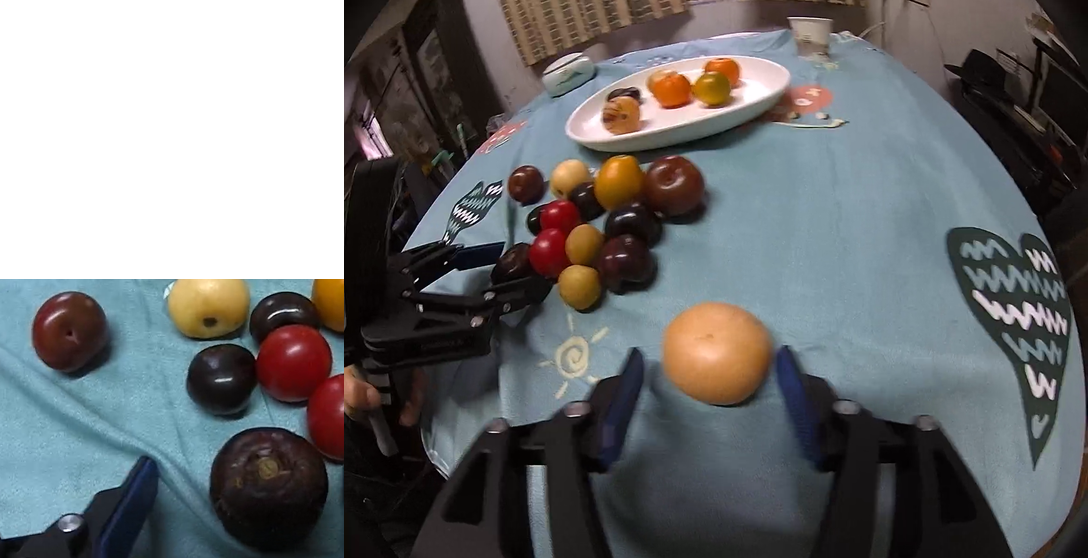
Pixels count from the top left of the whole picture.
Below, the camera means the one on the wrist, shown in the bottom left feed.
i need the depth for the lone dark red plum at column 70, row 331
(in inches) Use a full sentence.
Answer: The z-distance from the camera to the lone dark red plum at column 70, row 331 is 5.5 in.
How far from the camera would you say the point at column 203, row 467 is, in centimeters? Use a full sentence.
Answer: The distance from the camera to the point at column 203, row 467 is 12.5 cm.
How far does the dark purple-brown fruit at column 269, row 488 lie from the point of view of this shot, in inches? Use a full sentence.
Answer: Looking through the camera, the dark purple-brown fruit at column 269, row 488 is about 3.8 in away.
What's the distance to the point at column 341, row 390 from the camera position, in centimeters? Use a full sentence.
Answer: The point at column 341, row 390 sits 10.0 cm from the camera.
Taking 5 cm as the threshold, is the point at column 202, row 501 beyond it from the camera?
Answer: Yes.
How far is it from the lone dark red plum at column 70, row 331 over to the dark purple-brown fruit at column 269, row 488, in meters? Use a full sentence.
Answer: distance from the lone dark red plum at column 70, row 331 to the dark purple-brown fruit at column 269, row 488 is roughly 0.109 m
